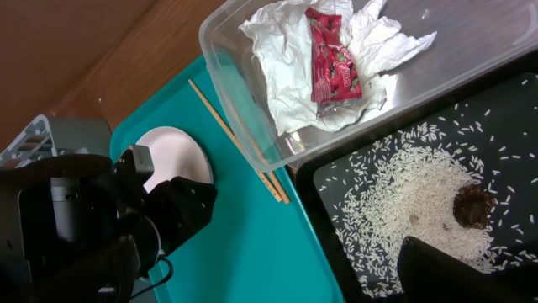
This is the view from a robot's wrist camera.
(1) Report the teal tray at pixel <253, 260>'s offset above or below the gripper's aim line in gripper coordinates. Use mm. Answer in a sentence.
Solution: In the gripper's own frame, the vertical correction needed to align with the teal tray at pixel <253, 260> is 229 millimetres down.
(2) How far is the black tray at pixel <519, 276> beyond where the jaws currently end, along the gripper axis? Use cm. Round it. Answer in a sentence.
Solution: Only counting the approach direction, the black tray at pixel <519, 276> is forward of the fingertip plane by 11 centimetres.
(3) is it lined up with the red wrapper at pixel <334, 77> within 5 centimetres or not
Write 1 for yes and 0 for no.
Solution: 0
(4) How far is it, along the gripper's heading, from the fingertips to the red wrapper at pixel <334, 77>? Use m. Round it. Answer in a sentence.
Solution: The along-axis distance from the fingertips to the red wrapper at pixel <334, 77> works out to 0.22 metres.
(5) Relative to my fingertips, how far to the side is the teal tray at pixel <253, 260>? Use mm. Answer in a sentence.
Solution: Centering the tool tip on the teal tray at pixel <253, 260> calls for a sideways translation of 20 millimetres to the left.
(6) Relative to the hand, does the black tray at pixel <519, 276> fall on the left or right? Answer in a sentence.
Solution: Horizontally, the black tray at pixel <519, 276> is offset from the gripper to the right.
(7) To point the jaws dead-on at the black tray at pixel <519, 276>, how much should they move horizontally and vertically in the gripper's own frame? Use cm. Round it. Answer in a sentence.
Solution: Aligning the claw with the black tray at pixel <519, 276> in the tool frame takes 24 centimetres to the right and 14 centimetres down.
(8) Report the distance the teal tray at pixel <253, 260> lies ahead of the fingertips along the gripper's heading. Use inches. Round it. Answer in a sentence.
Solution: Along where the gripper points, the separation between its tips and the teal tray at pixel <253, 260> is 8 inches.
